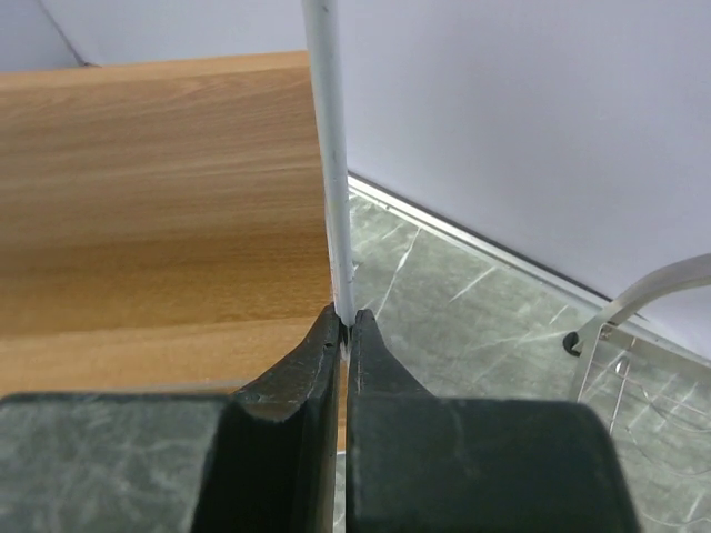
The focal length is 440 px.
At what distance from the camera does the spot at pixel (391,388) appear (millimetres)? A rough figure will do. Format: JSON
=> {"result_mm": 80}
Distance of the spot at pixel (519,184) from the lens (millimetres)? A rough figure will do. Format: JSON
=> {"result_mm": 409}
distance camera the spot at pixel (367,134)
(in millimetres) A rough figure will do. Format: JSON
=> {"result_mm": 469}
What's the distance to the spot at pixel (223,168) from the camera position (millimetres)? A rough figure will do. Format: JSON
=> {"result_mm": 204}
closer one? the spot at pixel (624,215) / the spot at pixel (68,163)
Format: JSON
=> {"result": "spot at pixel (68,163)"}
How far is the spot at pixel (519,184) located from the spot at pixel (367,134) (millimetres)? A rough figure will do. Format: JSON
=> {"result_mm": 167}
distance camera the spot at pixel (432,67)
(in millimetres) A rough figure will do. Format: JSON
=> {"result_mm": 360}
